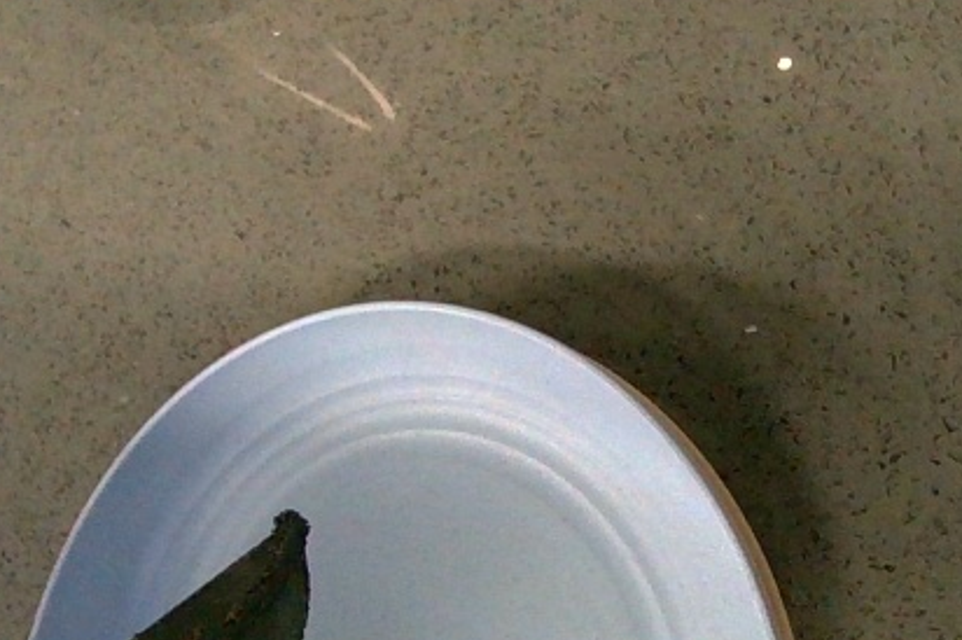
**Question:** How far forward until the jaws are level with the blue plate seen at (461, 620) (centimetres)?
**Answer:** 10.0 cm

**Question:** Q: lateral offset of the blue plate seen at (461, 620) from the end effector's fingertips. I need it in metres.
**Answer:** 0.046 m to the left

